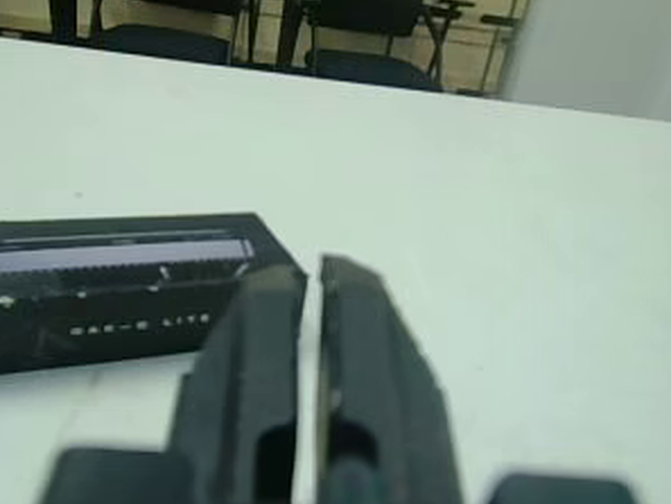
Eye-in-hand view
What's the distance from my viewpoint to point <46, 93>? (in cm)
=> 44.5 centimetres
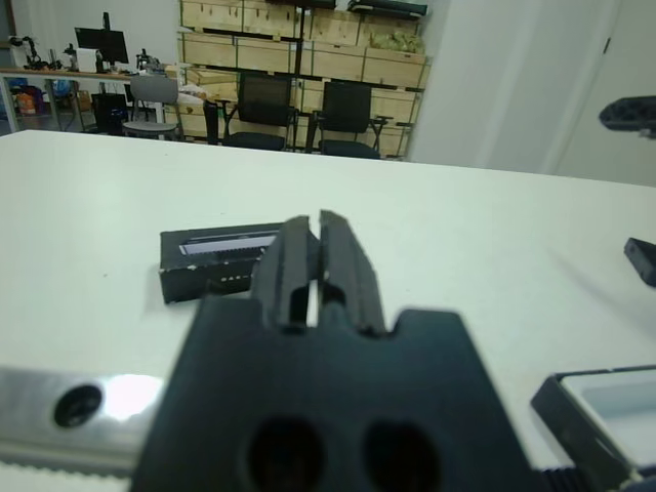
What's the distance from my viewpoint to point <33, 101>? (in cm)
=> 379.8 centimetres
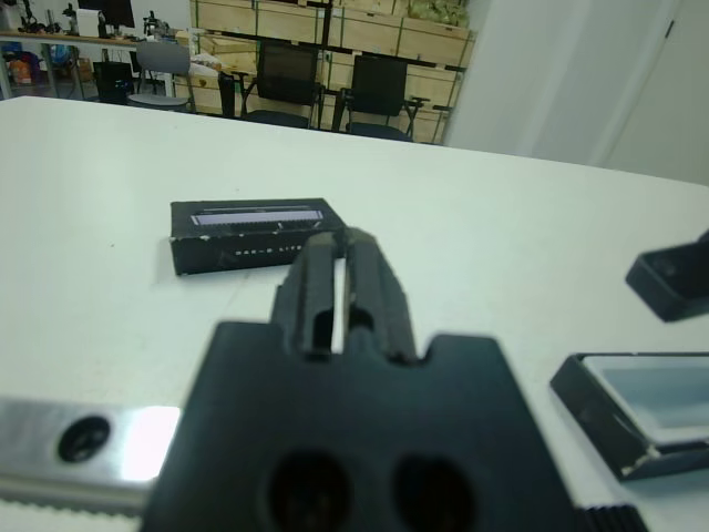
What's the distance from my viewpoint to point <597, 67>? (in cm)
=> 202.9 centimetres
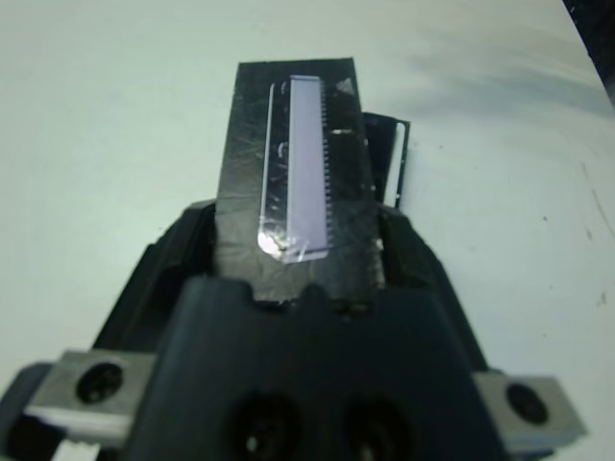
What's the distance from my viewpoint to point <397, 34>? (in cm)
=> 33.4 centimetres
